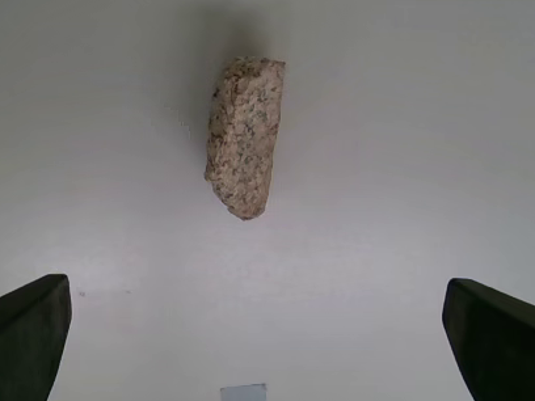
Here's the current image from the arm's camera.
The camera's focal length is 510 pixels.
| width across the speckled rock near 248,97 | 2.5 cm |
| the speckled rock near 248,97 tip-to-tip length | 5.9 cm |
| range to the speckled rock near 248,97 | 17.5 cm |
